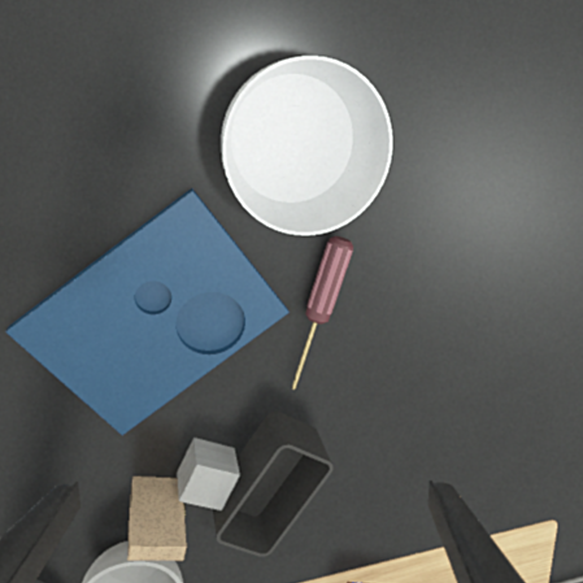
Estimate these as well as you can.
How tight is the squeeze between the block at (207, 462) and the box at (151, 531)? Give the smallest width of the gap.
Approx. 0.5 cm
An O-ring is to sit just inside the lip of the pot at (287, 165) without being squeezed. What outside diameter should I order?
Approx. 10.4 cm
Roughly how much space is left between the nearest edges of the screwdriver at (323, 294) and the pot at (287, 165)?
Approx. 2.7 cm
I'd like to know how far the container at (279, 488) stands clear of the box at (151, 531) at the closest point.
Approx. 2.9 cm
